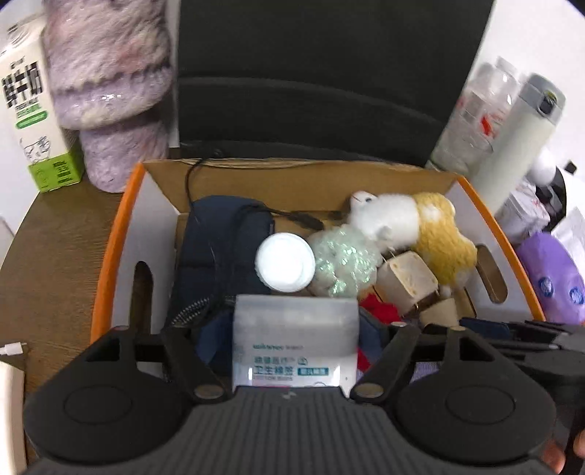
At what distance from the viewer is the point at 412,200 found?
237 mm

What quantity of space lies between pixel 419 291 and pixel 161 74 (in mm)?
289

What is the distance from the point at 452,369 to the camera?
2.41 inches

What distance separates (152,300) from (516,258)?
306mm

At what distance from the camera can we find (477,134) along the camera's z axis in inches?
11.39

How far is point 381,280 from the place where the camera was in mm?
210

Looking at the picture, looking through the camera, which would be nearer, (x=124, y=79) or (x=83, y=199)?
(x=124, y=79)

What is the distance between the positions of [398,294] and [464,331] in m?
0.118

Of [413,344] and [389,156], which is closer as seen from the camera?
[413,344]

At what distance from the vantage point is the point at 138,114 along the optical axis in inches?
8.10

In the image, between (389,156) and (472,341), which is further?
(389,156)

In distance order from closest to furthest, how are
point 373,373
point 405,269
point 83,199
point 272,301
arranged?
point 373,373, point 272,301, point 405,269, point 83,199

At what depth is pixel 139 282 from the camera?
0.158 meters

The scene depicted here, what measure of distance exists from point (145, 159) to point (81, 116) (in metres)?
0.090

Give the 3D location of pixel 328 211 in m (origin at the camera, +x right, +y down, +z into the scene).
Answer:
(0.038, -0.033, 0.269)

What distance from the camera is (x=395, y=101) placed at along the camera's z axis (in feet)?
0.673

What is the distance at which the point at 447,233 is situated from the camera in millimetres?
219

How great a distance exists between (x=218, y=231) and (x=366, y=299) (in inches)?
4.73

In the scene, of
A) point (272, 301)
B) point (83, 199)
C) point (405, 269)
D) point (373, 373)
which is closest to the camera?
point (373, 373)

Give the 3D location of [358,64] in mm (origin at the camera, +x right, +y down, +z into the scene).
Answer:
(55, -145, 181)

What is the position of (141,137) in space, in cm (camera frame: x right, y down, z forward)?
(-14.8, -10.7, 22.8)

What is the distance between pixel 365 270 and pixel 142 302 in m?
0.155

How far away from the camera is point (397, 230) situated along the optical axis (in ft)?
0.734
